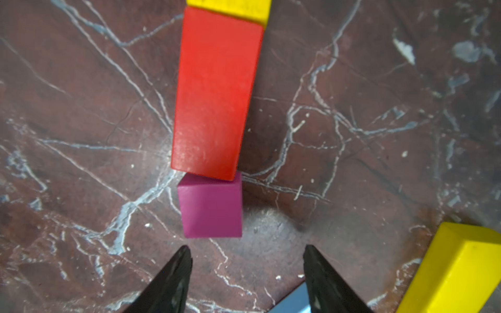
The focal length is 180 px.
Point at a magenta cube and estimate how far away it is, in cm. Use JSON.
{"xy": [209, 197], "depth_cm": 8.3}
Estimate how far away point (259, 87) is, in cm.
8.4
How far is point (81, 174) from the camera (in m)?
0.098
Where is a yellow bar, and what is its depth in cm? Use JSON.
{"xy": [451, 264], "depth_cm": 9.7}
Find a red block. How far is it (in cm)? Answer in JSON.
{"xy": [221, 40], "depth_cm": 6.5}
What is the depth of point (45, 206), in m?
0.104
